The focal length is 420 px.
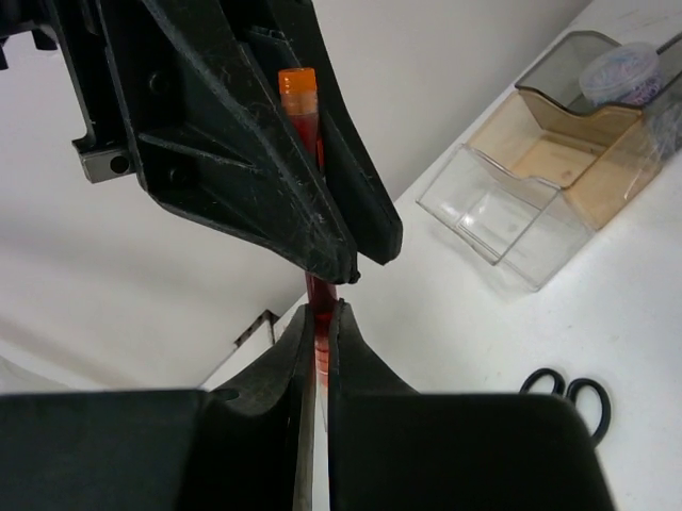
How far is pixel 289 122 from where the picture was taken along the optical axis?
0.106m

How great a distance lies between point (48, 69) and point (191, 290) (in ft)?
1.127

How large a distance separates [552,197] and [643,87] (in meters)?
0.123

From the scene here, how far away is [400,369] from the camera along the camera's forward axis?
1.431 feet

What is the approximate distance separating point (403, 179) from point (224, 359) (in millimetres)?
446

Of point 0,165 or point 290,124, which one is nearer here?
point 290,124

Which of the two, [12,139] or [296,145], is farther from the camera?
[12,139]

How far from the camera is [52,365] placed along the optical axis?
687mm

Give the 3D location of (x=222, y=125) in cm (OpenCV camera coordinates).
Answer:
(-3.4, -3.8, 11.8)

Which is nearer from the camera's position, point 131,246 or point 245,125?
point 245,125

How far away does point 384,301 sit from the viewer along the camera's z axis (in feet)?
1.696

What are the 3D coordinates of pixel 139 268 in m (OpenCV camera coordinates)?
(-0.308, 0.016, 0.632)

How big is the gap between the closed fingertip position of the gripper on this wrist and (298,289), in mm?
565

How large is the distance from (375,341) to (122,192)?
0.392 meters

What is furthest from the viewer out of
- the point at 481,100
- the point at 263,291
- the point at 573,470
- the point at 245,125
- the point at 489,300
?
the point at 263,291

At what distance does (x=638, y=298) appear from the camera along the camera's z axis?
11.99 inches

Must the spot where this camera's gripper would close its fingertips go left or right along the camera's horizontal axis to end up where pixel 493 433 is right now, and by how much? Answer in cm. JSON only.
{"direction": "right", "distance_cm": 1.6}

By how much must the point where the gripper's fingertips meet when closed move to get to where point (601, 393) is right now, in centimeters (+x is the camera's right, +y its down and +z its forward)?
(18.1, 7.2, 13.4)

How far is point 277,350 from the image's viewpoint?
9.9cm

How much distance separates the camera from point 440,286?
461mm

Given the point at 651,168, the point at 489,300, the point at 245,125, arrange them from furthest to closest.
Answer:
1. the point at 489,300
2. the point at 651,168
3. the point at 245,125

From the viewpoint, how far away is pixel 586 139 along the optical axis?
1.344 feet

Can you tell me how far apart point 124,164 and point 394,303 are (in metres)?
0.392

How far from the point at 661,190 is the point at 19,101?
66.6cm

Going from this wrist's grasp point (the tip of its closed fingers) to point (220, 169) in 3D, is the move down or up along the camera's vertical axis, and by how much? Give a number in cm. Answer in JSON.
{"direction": "up", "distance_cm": 4.7}

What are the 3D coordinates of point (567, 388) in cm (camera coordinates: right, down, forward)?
(16.2, 9.3, 30.0)

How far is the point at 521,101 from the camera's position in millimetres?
445
